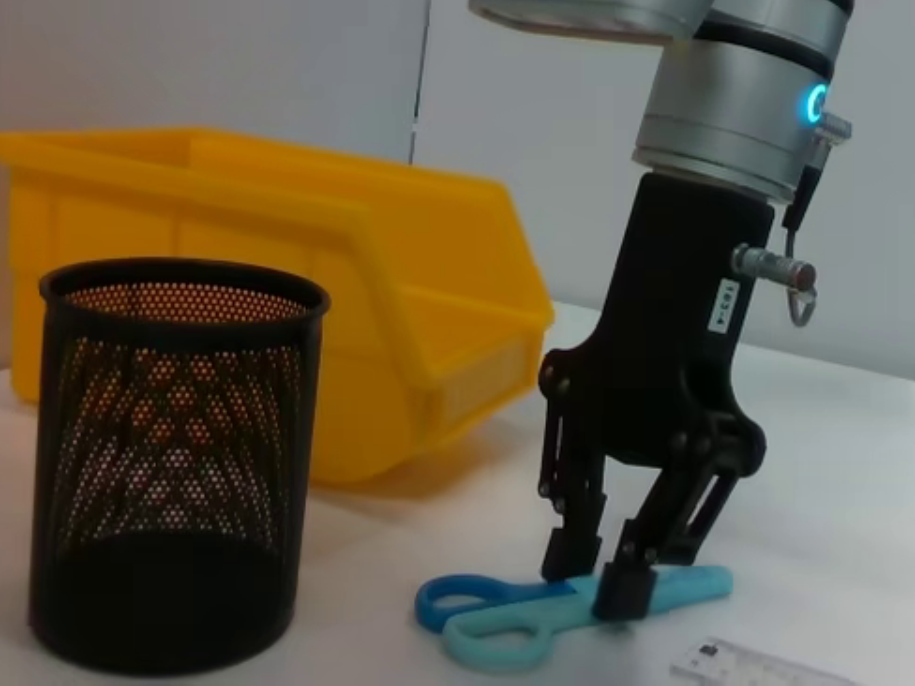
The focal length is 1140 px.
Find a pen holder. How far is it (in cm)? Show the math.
Position in the image: (175, 462)
Edge pixels: (37, 462), (309, 472)
Size in pixels = √((309 - 37)² + (472 - 462)²) = 272 px
Real size ≈ 7.6 cm
Depth = focal length × real size / size in pixels = 1140 × 7.6 / 272 = 31.9 cm
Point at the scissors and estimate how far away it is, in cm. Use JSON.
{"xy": [512, 621], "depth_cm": 37.3}
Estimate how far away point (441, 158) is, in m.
0.891
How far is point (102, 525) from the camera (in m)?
0.321
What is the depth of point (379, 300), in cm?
43.4
